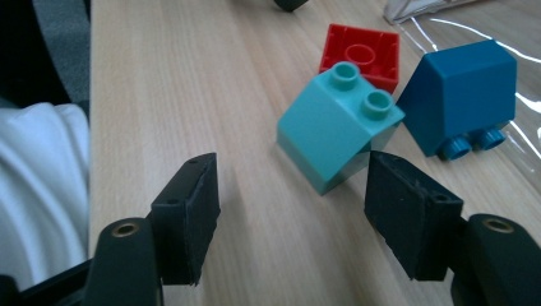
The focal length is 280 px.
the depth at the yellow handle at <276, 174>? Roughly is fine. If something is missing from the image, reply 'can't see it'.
can't see it
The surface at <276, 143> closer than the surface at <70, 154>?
Yes
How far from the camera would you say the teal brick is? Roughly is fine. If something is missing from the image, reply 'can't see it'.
4 in
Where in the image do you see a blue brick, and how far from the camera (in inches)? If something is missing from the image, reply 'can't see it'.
<457, 92>, 4 in
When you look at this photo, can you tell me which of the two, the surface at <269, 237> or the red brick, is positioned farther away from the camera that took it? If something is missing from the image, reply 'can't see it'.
The red brick
